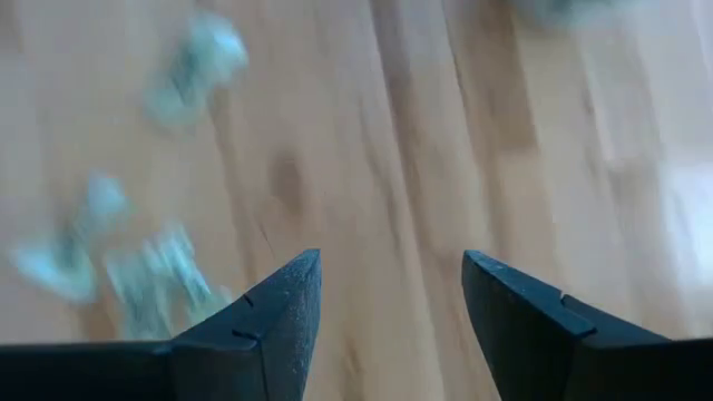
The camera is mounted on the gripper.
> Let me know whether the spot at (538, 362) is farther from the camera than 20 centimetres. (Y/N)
N
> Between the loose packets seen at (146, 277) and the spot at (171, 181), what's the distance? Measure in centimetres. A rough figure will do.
Straight line: 5 centimetres.
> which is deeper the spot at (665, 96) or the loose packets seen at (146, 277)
The spot at (665, 96) is the more distant one.
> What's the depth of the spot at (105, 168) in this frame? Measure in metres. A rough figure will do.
Close to 0.19 metres.
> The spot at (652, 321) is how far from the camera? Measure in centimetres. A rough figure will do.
Roughly 22 centimetres from the viewpoint.
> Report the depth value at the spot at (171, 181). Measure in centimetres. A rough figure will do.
Close to 19 centimetres.
